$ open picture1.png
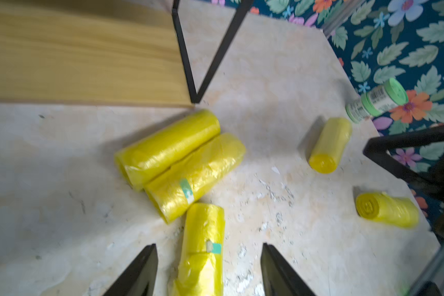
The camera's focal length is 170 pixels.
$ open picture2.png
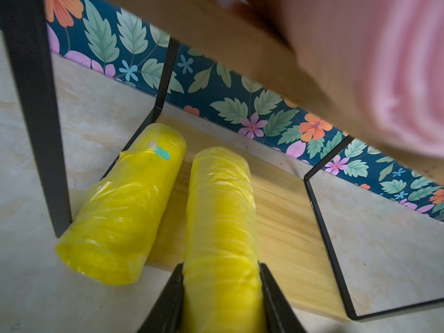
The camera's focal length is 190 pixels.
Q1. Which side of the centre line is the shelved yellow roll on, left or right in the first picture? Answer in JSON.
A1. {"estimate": "right"}

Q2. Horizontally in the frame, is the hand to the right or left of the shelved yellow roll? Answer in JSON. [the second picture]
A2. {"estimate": "right"}

